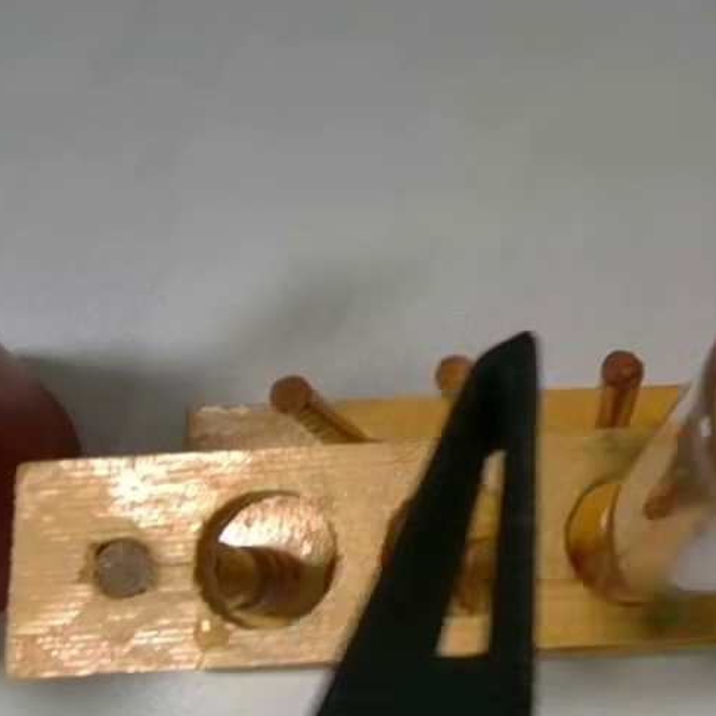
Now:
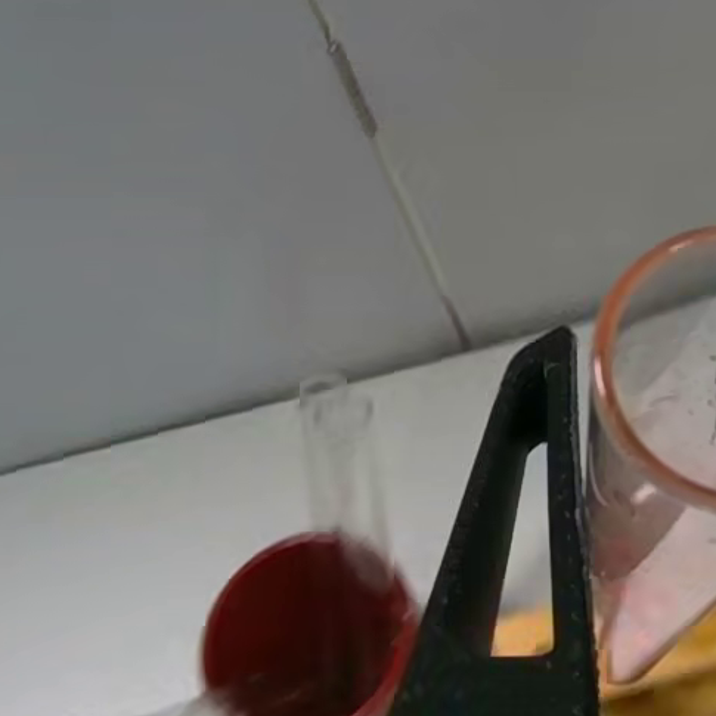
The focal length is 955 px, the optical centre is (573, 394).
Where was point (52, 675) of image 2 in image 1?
out of view
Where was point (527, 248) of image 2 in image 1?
out of view
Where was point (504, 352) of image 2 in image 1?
out of view
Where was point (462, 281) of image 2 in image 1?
out of view
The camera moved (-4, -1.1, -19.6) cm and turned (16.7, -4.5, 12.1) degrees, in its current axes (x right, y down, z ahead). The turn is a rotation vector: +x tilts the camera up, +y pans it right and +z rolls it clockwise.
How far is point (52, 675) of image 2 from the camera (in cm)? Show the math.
Match in image 1: out of view, so can't triangulate
Estimated depth ≈ 46.8 cm
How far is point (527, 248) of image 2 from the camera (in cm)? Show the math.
Match in image 1: out of view, so can't triangulate
Estimated depth ≈ 48.2 cm
